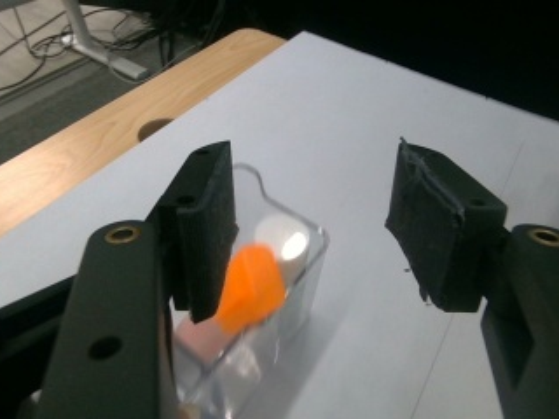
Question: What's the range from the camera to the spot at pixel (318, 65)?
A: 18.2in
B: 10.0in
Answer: A

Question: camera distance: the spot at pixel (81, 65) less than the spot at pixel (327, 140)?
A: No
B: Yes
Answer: A

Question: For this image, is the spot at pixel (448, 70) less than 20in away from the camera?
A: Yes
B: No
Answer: B

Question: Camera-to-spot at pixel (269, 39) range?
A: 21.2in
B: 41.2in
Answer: A

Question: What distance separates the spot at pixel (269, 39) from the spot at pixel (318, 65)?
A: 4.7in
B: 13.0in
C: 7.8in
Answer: A

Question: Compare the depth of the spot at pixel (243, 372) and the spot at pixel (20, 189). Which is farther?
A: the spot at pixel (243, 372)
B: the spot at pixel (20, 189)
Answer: B

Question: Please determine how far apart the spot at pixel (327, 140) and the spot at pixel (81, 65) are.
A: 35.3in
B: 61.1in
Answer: B

